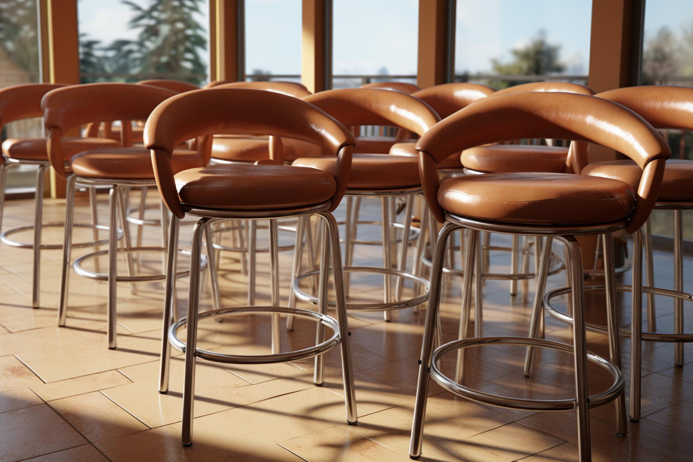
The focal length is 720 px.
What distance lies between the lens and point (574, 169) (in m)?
2.67

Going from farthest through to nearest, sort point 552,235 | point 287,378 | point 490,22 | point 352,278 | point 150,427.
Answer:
point 490,22 > point 352,278 > point 287,378 > point 150,427 > point 552,235

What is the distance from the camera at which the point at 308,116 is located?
2.14m

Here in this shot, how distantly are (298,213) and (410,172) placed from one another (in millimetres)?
585

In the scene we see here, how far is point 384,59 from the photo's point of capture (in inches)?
241

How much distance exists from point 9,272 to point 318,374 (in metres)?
2.27

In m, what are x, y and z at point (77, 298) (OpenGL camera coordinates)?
(-1.25, -0.31, -3.36)

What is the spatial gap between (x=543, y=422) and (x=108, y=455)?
3.92 ft

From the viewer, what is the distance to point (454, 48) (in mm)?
5338

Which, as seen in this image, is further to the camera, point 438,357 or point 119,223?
point 119,223

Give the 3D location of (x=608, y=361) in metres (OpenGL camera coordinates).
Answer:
(0.70, -0.35, -1.94)

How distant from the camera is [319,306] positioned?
224 cm

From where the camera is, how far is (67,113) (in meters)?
2.81

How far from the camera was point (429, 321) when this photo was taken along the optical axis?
1817mm

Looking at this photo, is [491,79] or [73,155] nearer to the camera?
[73,155]

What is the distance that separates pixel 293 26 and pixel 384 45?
1453 mm

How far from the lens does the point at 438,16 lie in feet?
17.2

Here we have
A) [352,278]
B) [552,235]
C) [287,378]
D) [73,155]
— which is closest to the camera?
[552,235]

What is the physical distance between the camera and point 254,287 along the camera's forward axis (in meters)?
2.87

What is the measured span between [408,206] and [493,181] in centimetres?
164

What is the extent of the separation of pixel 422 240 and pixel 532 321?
950mm

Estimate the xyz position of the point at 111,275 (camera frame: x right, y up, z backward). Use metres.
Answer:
(-0.87, -0.16, -2.67)

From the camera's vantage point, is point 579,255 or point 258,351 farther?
point 258,351
